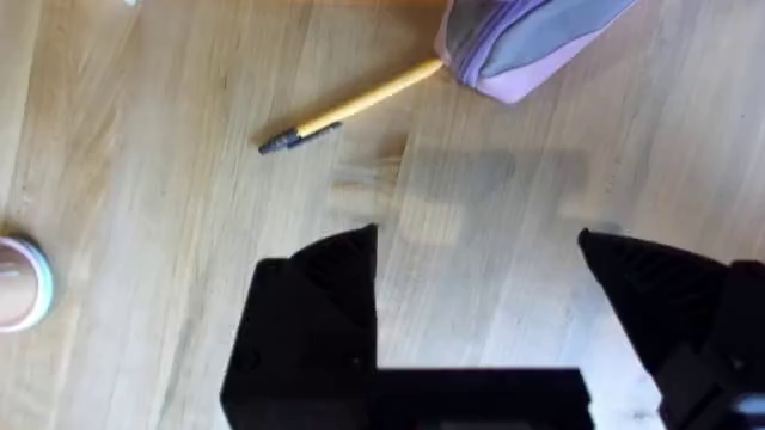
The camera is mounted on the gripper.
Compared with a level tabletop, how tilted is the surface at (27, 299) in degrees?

67

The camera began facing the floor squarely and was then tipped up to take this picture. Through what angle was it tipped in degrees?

10

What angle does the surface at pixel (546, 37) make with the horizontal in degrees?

75

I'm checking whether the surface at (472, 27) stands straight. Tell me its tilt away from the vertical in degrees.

39

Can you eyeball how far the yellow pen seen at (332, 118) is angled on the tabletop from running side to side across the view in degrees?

24

